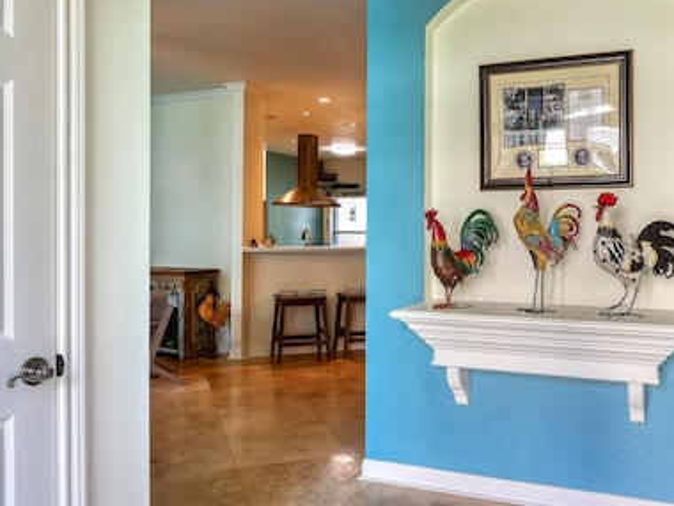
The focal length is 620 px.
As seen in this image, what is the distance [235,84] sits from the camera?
6498 millimetres

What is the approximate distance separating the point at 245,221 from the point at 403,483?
4040mm

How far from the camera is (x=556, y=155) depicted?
9.38 feet

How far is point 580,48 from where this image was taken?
2.80 metres

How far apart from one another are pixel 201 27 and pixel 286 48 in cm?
74

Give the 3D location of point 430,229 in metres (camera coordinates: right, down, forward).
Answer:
(0.47, -0.12, 3.06)

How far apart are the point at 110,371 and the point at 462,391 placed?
170cm

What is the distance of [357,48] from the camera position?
16.7ft

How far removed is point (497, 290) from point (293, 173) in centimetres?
980

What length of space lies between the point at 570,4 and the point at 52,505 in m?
2.83

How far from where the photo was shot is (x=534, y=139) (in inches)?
114

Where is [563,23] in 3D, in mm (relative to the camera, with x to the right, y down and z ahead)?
(1092, -1109, 2841)

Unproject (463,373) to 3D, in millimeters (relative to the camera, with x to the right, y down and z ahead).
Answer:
(624, 591, 2974)

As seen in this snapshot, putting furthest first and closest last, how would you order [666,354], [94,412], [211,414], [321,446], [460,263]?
1. [211,414]
2. [321,446]
3. [460,263]
4. [666,354]
5. [94,412]

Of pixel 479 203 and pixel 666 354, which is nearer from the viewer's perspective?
pixel 666 354

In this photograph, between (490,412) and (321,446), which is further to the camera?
(321,446)

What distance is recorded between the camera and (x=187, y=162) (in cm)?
703

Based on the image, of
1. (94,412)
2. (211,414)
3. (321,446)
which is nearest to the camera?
(94,412)

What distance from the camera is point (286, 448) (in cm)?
384

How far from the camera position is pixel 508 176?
117 inches

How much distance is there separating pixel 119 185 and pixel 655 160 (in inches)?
86.9

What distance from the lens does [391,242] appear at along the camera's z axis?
321 centimetres

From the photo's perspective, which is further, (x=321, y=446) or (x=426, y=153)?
(x=321, y=446)
